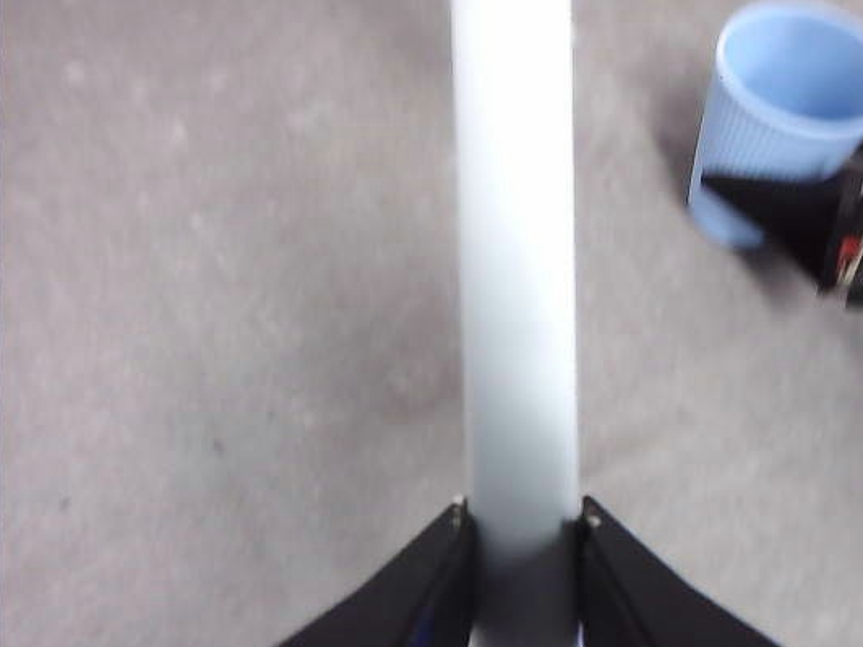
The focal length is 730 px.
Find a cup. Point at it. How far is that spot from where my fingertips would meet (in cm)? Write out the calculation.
Where the fingertips would meet: at (530, 551), depth ≈ 12.3 cm
Cup: at (807, 77), depth ≈ 38.3 cm
Forward = object depth − fingertip depth = 38.3 − 12.3 = 26.0 cm
Right of the fingertips ≈ 14.5 cm
Down from the fingertips ≈ -18.4 cm
Distance = √(forward² + right² + down²) = √(26.0² + 14.5² + (-18.4)²) = 35.0 cm
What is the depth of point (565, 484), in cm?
11.6
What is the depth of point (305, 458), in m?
0.370
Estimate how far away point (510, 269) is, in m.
0.111
